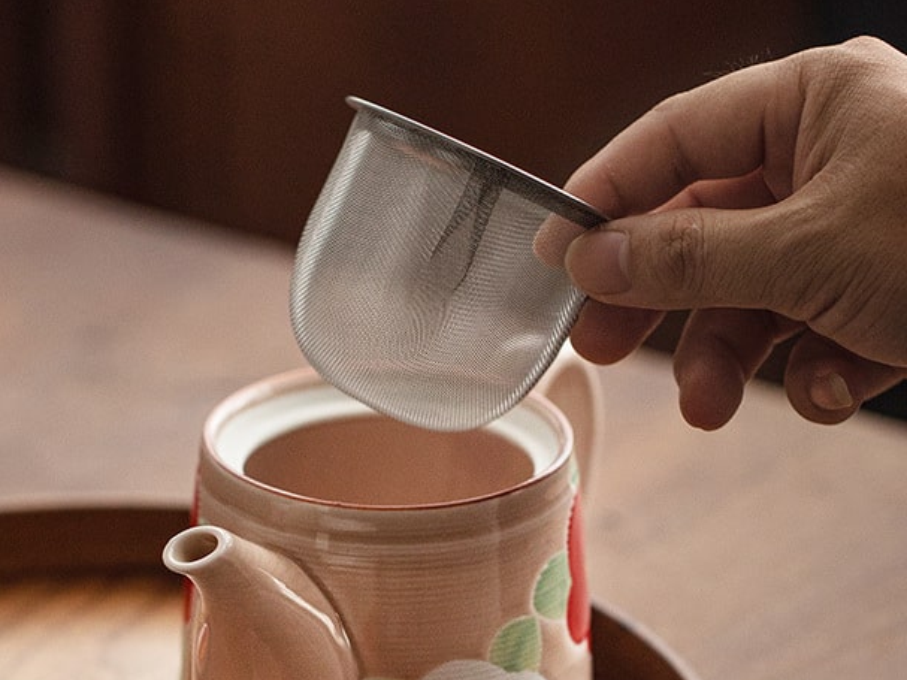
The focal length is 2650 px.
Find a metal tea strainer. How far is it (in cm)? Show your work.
Pixel: (434, 274)
Opposite edges: (371, 103), (484, 423)
Size in pixels = √((484 - 371)² + (423 - 103)²) = 339 px
Actual size ≈ 8.1 cm
Distance = focal length · actual size / size in pixels = 2650 · 8.1 / 339 = 63.3 cm
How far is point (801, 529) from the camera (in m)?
0.84
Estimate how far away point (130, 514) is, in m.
0.81
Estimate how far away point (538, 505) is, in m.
0.64
